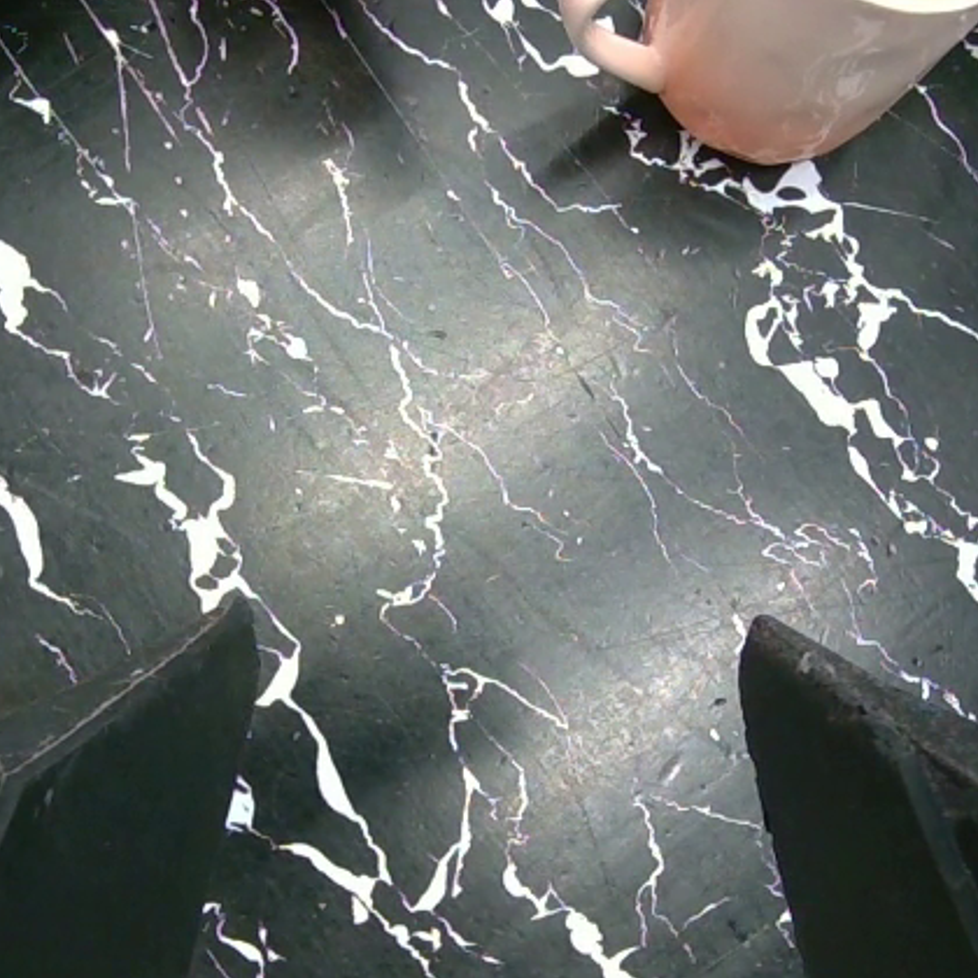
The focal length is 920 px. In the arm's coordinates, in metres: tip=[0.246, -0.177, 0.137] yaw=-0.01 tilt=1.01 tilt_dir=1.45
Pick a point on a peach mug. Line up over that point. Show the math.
Peach mug: pixel (778, 52)
Where the gripper would land: (430, 635)
Offset right in the image ≈ 0.083 m
Offset up in the image ≈ 0.151 m
Image right, in the arm's axes = (cos(yaw), sin(yaw)) = (cos(-0.01), sin(-0.01)) = (1.000, -0.010)
Image up, in the arm's axes = (-sin(yaw), cos(yaw)) = (0.010, 1.000)
Move = offset right · image right + offset up · image up = 0.083 · (1.000, -0.010) + 0.151 · (0.010, 1.000) = (0.085, 0.150) m
New position = tip + move = (0.246, -0.177) + (0.085, 0.150) = (0.331, -0.027) m
Distance to move = √(0.085² + 0.150²) = 0.172 m
Already lined up (within 0.02 m)? 0.172 ≥ 0.02, so no
